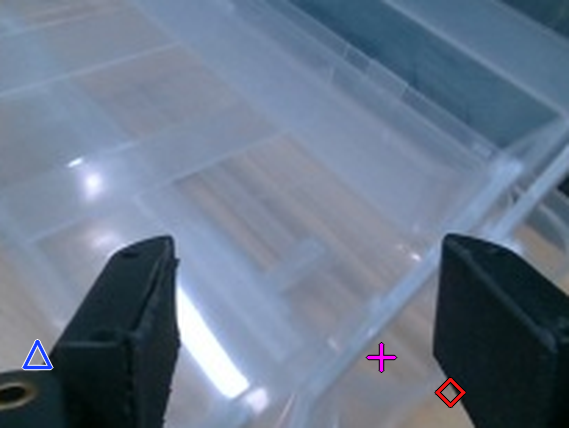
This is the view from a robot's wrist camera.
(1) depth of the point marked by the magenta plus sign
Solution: The camera is 325 mm from the point marked by the magenta plus sign.
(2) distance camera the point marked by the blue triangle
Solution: It's about 291 mm away.
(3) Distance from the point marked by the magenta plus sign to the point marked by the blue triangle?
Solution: About 178 mm, straight-line.
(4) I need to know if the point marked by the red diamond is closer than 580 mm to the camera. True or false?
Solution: True
